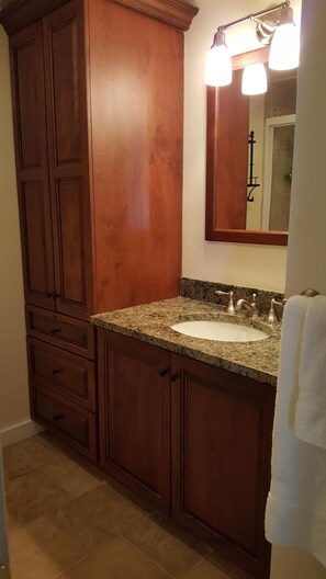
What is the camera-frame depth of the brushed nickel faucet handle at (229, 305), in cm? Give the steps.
Edge pixels: (230, 290), (231, 314)
Physical size across the view ≈ 11.0 cm
Apparent size = √((231 − 230)² + (314 − 290)²) = 24 px
Focal length ≈ 430 px
Depth = focal length × physical size / apparent size = 430 × 11.0 / 24 = 197.1 cm
